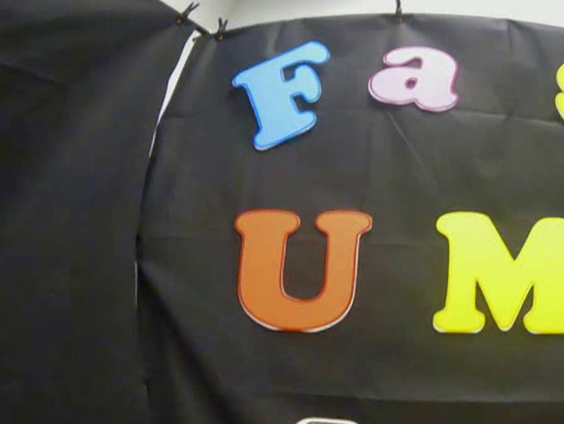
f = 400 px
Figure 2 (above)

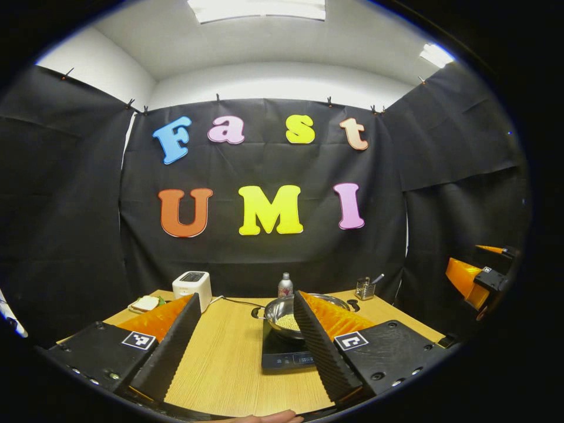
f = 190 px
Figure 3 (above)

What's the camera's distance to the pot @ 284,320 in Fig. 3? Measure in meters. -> Roughly 0.486 meters.
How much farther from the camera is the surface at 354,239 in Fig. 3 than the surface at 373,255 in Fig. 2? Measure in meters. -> 0.176 meters.
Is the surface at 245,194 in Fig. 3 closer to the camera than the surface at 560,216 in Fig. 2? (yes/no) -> No.
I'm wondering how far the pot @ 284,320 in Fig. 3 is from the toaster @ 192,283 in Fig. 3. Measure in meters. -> Roughly 0.378 meters.
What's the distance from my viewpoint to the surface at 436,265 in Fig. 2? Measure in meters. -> Roughly 0.790 meters.
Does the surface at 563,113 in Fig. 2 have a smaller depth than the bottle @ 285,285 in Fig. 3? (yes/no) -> No.
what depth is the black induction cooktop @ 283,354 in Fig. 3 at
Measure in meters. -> Roughly 0.351 meters.
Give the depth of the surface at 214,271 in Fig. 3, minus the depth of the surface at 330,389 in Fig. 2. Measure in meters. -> 0.138 meters.
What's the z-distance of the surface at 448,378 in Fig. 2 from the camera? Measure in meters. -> Roughly 0.701 meters.
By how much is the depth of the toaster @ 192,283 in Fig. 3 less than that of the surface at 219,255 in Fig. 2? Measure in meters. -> 0.331 meters.
